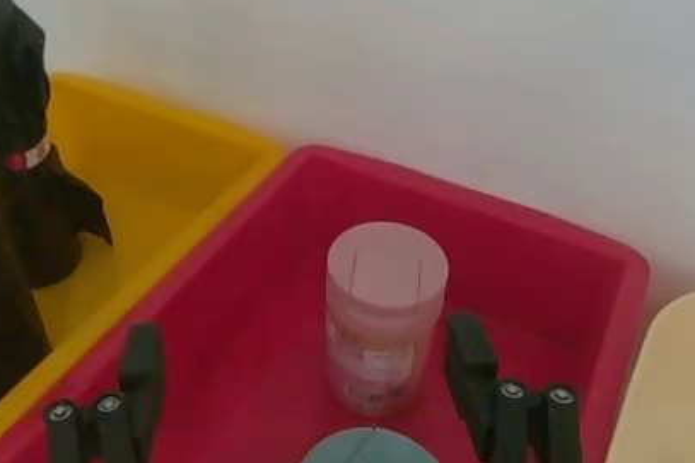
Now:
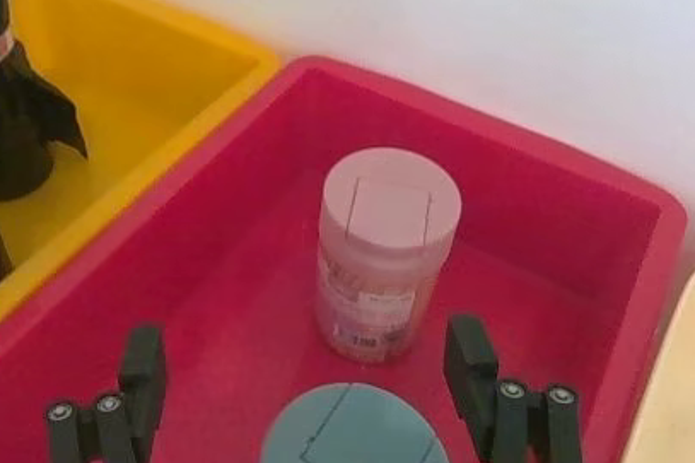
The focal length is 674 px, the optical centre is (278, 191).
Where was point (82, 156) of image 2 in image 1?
[108, 244]
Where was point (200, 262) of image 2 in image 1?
[220, 333]
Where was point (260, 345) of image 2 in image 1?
[278, 407]
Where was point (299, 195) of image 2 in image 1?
[306, 270]
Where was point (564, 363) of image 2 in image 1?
hidden
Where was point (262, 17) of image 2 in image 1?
[265, 114]
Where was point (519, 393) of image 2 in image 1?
on the gripper
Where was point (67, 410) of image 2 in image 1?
on the gripper
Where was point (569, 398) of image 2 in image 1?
on the gripper
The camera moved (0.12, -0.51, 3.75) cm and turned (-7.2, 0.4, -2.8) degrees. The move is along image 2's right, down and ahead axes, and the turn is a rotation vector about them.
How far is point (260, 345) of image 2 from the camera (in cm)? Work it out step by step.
In image 1: (278, 407)
Lens distortion: small
With the camera's turn undone = (278, 407) rotated by (7.2, -0.4, 2.8) degrees = (265, 316)
Parallax in y = 316 - 345 = -29 px
Pixels from centre = 316 - 191 = 125 px
Depth = (focal length · move down - pixels from centre · move ahead) / parallax = (674 · (-0.51) - 125 · 3.75) / (-29) = (-343.74 - 468.75) / (-29) = -812.49 / (-29) = 28.0 cm
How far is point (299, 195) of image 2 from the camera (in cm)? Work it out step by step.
In image 1: (306, 270)
Lens distortion: small
With the camera's turn undone = (306, 270) rotated by (7.2, -0.4, 2.8) degrees = (299, 186)
Parallax in y = 186 - 195 = -9 px, too small to triangulate
Estimated depth ≈ 34.3 cm
